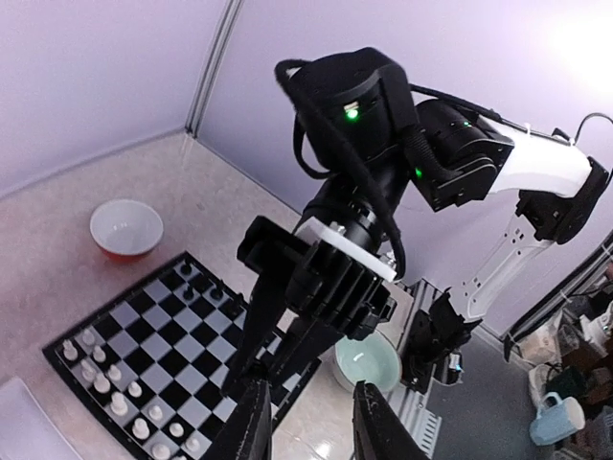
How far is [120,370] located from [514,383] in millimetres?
800

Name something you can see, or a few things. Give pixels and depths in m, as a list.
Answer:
- bowl (124,228): 0.506 m

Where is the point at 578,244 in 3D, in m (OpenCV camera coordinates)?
(0.602, 0.032, 0.583)

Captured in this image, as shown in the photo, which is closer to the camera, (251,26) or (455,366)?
(455,366)

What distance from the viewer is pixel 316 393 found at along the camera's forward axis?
0.462m

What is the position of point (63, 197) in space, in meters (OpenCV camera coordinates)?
(-0.441, -0.059, 0.501)

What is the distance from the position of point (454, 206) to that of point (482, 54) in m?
0.332

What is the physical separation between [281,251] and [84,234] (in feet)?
1.510

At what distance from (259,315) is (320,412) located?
0.342 meters

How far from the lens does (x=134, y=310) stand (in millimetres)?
416

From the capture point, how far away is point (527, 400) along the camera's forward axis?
613 mm

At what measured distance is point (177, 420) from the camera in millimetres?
336

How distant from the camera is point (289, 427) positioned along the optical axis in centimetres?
40.5

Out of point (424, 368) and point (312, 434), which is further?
point (424, 368)

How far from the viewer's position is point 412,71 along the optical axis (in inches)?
23.97

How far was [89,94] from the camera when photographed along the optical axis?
0.522 m

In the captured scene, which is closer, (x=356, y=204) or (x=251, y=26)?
(x=356, y=204)

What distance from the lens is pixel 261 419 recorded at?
7.9 cm
